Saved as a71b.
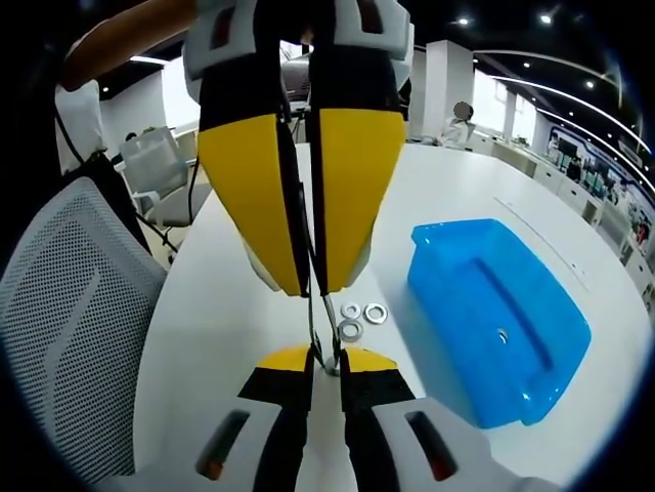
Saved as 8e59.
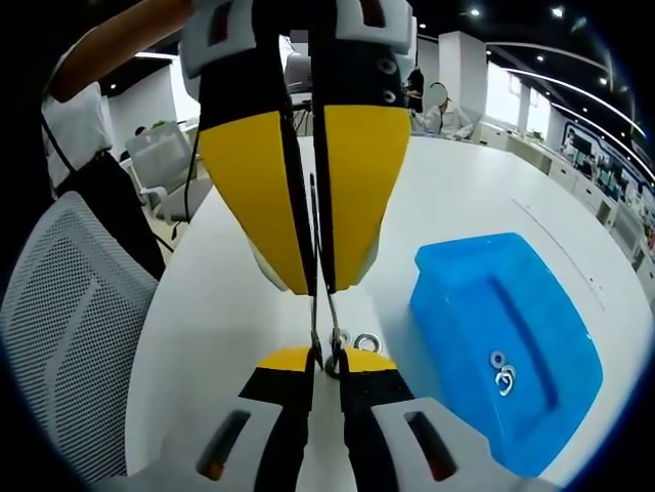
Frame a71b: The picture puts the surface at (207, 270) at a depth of two hundred millimetres.
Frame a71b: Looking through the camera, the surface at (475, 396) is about ninety-two millimetres away.
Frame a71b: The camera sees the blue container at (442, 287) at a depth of one hundred thirty-three millimetres.
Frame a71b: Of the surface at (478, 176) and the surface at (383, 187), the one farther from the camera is the surface at (478, 176).
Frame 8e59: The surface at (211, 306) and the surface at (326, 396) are one hundred twenty-one millimetres apart.
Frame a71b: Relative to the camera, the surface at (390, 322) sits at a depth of one hundred fifty-six millimetres.
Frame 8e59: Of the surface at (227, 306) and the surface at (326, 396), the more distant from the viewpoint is the surface at (227, 306).
